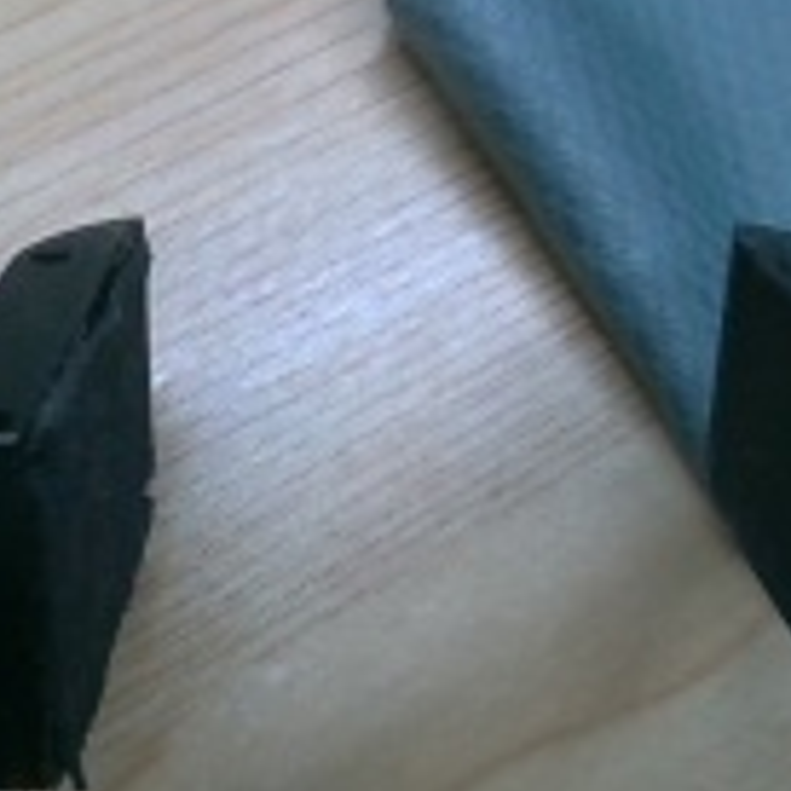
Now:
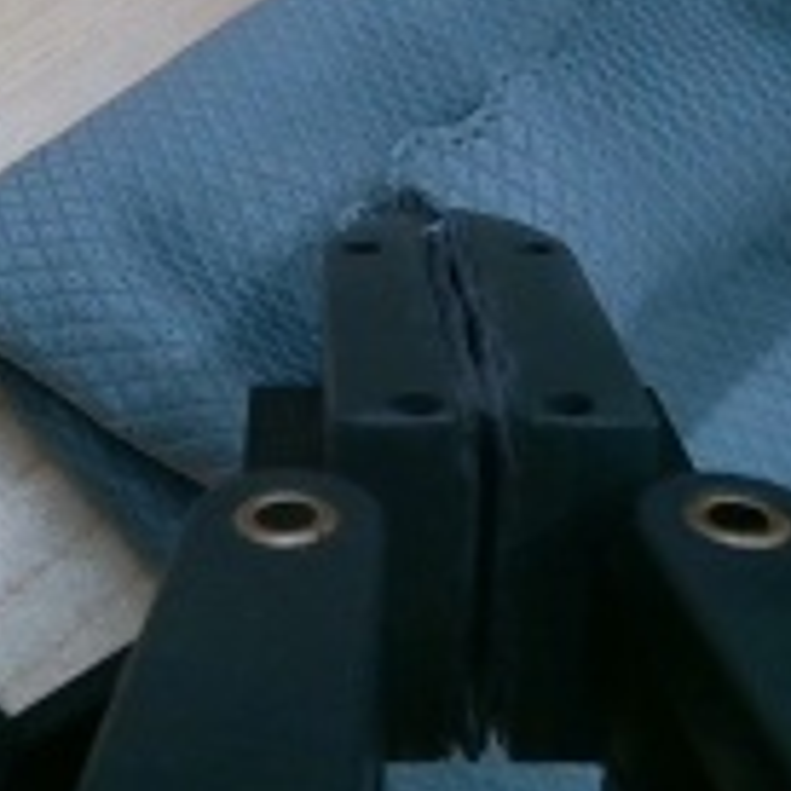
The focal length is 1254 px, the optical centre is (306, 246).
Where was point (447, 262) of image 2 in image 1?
moved
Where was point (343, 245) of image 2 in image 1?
moved
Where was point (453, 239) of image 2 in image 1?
moved
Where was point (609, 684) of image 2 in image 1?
on the gripper
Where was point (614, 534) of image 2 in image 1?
on the gripper
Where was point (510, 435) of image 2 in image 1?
on the gripper
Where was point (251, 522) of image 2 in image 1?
on the gripper
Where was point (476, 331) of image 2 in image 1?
on the gripper
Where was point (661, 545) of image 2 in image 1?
on the gripper
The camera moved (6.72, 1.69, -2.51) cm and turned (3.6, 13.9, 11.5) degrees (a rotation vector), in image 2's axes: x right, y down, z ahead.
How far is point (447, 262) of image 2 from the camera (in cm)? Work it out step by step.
In image 1: it moved, so can't triangulate
Estimated depth ≈ 9.9 cm
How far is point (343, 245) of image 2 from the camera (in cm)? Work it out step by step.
In image 1: it moved, so can't triangulate
Estimated depth ≈ 9.8 cm
